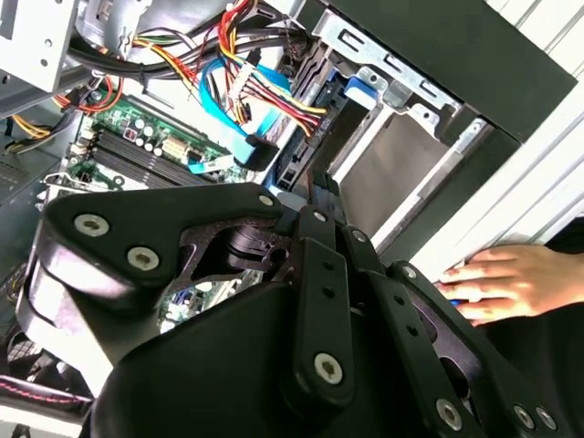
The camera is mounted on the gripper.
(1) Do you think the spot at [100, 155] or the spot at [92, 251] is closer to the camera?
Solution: spot at [92, 251]
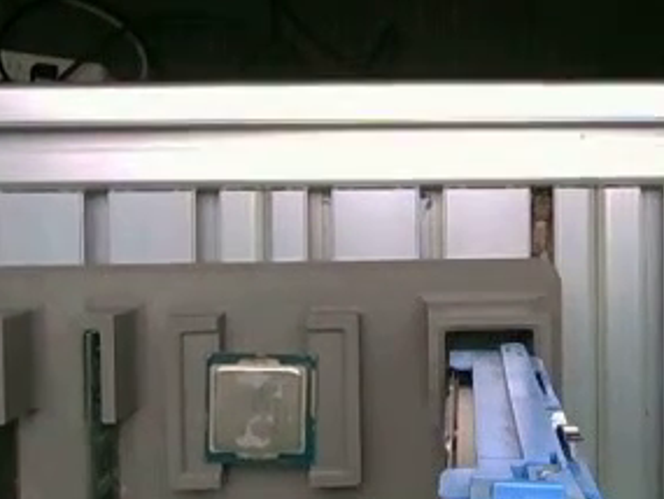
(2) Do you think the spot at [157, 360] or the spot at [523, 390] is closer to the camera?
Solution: spot at [523, 390]
